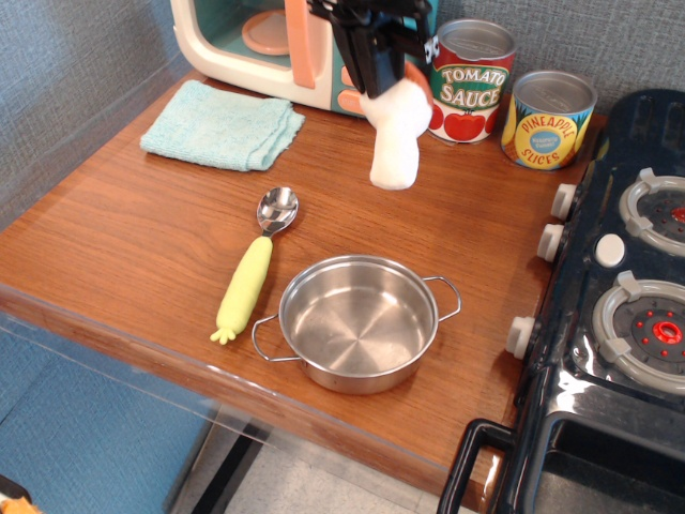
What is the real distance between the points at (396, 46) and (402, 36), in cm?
0.8
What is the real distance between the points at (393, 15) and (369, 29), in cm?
3.4
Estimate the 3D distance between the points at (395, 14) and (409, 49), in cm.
2.3
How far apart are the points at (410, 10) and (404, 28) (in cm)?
2.4
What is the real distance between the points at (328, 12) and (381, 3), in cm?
5.8
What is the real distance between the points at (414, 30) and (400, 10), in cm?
2.0
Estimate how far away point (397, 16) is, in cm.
34.4
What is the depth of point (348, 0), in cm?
36.4
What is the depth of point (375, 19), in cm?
38.0
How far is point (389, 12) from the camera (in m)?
0.35
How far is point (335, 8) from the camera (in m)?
0.40
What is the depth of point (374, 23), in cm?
37.8
